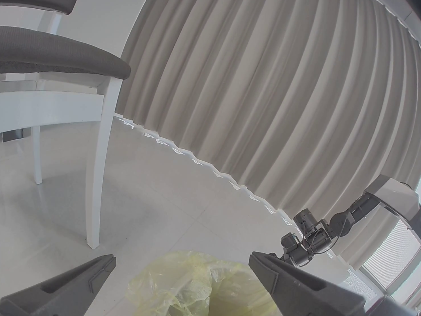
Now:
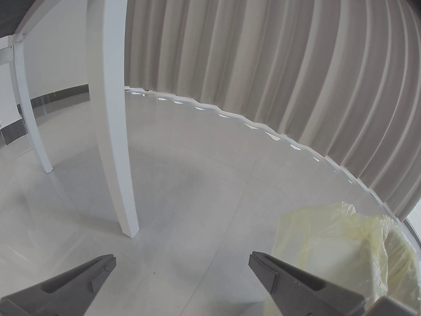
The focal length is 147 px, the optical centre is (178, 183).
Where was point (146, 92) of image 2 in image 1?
[135, 125]
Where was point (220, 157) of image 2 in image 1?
[176, 201]
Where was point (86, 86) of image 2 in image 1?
hidden
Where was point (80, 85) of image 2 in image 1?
hidden
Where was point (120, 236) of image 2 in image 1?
[85, 246]
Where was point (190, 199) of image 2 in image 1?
[141, 230]
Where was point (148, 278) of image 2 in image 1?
hidden
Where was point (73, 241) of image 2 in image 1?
[51, 242]
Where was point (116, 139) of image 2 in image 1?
[94, 191]
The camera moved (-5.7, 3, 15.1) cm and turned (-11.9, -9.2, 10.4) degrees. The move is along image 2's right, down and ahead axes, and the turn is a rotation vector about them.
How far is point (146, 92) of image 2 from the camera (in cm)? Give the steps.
Same point in image 1: (135, 125)
Lens distortion: too large to triangulate
Depth: about 138.1 cm
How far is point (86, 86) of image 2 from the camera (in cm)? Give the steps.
Same point in image 1: hidden, so can't triangulate
Depth: about 129.3 cm
